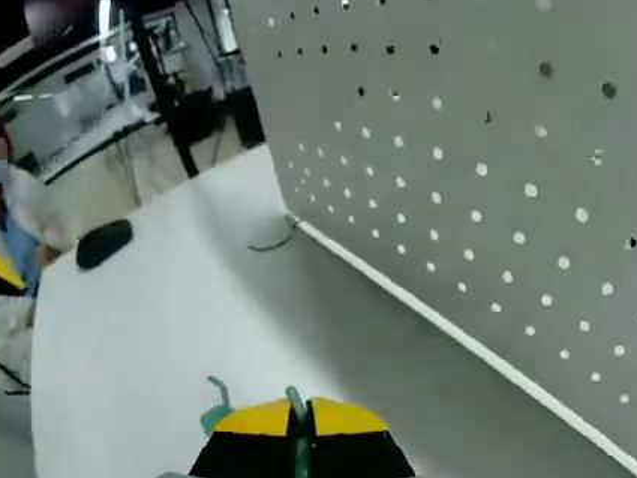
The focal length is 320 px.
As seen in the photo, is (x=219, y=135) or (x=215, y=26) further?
(x=215, y=26)

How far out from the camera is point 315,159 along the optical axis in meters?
0.245

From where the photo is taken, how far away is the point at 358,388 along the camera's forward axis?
19.1 centimetres

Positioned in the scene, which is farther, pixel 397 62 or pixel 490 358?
pixel 490 358

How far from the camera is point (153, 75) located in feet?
2.169

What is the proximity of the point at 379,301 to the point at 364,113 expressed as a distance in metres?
0.143

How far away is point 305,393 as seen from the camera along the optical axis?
0.194m

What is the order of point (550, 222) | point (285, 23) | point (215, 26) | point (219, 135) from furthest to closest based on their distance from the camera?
1. point (215, 26)
2. point (219, 135)
3. point (285, 23)
4. point (550, 222)

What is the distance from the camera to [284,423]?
83mm

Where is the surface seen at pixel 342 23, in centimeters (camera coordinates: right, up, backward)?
(1.5, 11.9, -14.5)

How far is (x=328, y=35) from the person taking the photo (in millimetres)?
159

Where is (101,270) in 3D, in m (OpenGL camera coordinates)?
(-0.284, -0.039, -0.346)

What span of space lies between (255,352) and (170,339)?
0.084 meters

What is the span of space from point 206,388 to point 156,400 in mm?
44

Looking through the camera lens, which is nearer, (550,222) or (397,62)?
(550,222)

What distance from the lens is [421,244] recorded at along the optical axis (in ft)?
0.640

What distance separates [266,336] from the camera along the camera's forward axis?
0.236m

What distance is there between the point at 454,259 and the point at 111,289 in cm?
35.2

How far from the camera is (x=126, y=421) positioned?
0.182m

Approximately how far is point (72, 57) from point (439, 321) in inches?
247.20

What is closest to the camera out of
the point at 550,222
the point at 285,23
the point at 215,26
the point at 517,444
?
the point at 550,222

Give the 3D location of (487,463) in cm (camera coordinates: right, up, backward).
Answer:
(10.2, -13.0, -13.2)

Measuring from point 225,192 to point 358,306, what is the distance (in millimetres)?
283
